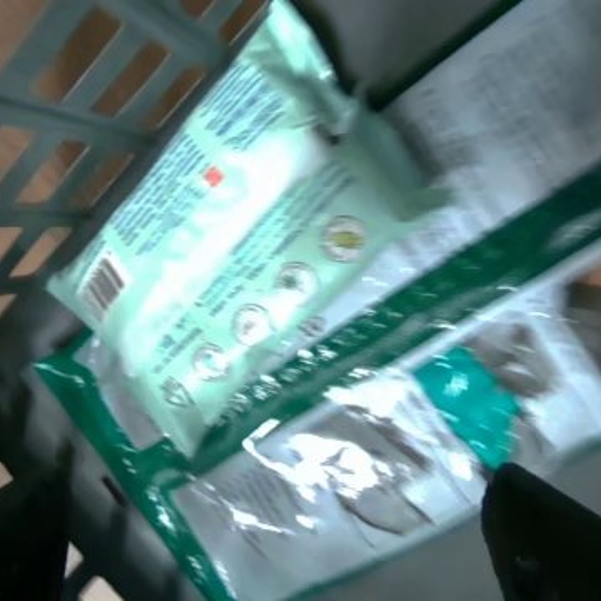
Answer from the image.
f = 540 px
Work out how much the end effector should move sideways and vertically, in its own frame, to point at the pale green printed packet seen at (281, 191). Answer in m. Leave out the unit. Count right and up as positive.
0.003, 0.030
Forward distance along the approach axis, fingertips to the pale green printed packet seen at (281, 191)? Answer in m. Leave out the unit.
0.090
